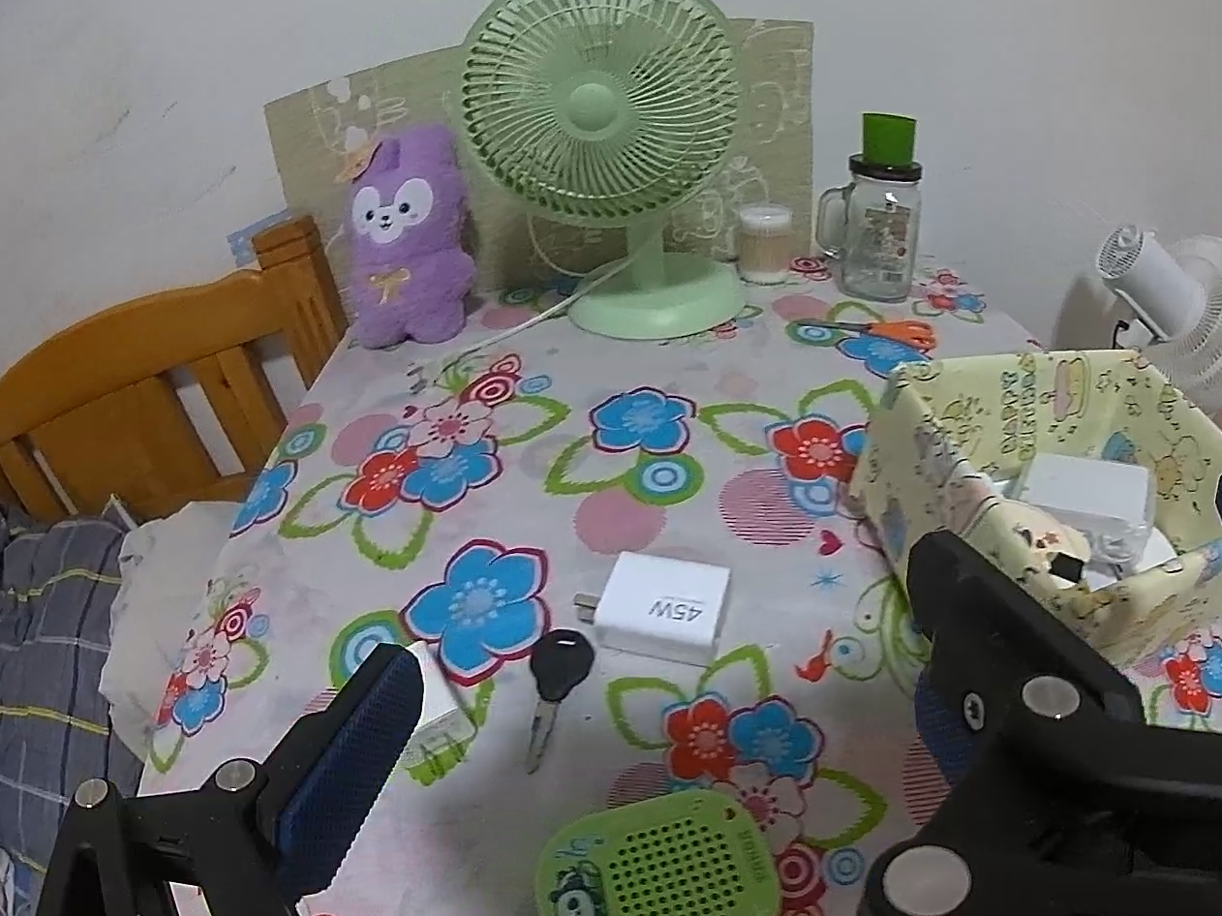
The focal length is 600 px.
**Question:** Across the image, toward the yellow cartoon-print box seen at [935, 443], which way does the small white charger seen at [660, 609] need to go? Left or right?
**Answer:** Right

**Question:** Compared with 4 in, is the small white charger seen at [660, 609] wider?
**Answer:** No

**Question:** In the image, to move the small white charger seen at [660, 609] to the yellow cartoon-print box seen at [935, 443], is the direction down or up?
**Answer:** Up

